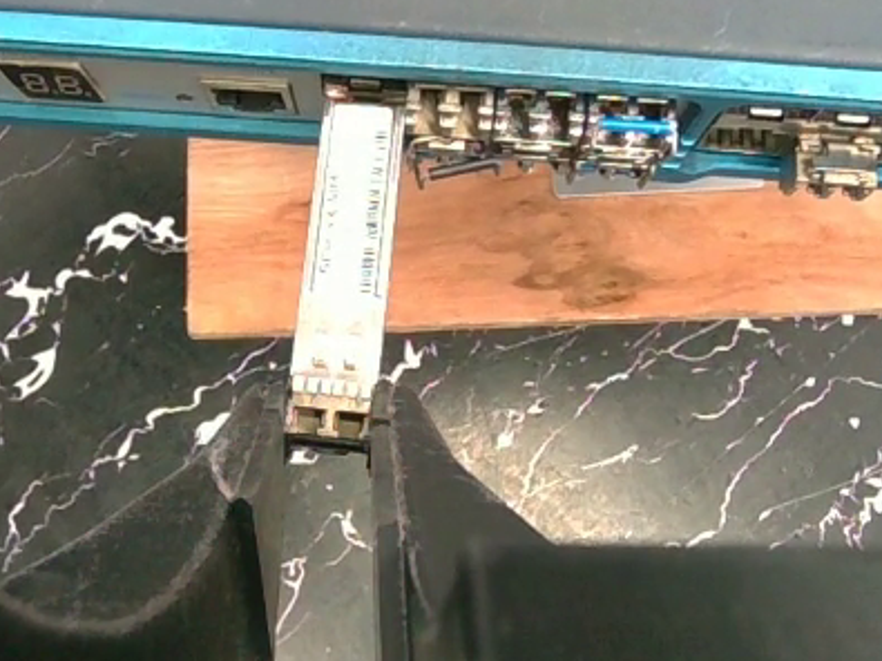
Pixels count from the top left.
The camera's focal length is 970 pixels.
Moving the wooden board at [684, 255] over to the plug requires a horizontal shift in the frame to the left.
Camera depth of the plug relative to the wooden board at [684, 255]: closer.
